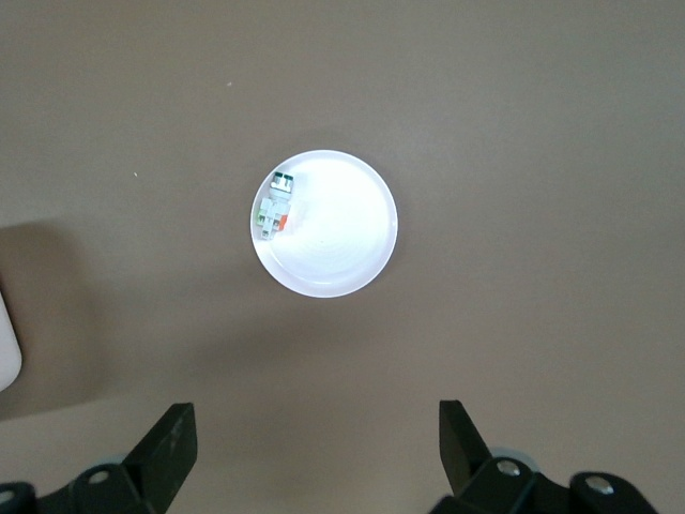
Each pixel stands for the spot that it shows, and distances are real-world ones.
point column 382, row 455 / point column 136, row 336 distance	37.7 centimeters.
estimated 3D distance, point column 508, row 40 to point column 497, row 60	2.7 centimeters.
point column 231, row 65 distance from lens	51.4 centimeters.
